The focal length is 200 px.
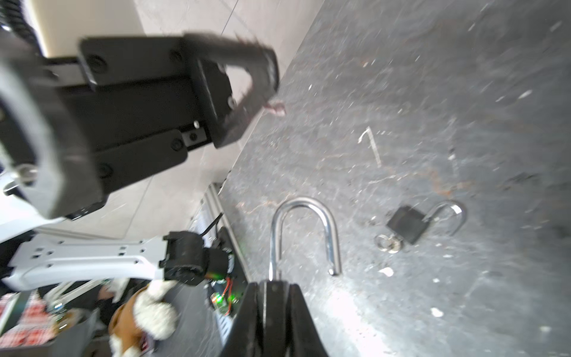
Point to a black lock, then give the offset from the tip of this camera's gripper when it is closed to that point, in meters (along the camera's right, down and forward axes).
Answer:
(407, 224), offset (0.153, -0.002, 0.131)

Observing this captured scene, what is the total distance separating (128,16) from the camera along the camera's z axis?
0.372 ft

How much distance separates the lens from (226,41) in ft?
0.30

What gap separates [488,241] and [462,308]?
0.06m

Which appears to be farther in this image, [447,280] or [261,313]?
[447,280]

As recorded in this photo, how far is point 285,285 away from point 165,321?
24.73 inches

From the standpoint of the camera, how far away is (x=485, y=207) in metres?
0.19

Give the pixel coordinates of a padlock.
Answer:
(275, 238)

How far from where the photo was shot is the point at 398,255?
0.759ft

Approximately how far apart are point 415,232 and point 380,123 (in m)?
0.16

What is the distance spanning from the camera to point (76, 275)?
0.28 meters

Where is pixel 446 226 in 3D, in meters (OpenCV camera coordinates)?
(0.182, 0.047, 0.208)

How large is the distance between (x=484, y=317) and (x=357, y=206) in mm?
150

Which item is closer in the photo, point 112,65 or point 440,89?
point 112,65

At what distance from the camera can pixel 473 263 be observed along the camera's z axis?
0.19m

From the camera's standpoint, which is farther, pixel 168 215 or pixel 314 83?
pixel 168 215

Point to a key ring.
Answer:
[387,242]

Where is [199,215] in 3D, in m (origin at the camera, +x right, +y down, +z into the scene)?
(-0.254, 0.118, 0.686)

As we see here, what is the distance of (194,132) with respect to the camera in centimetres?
13.4

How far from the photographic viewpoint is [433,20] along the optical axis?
292 mm
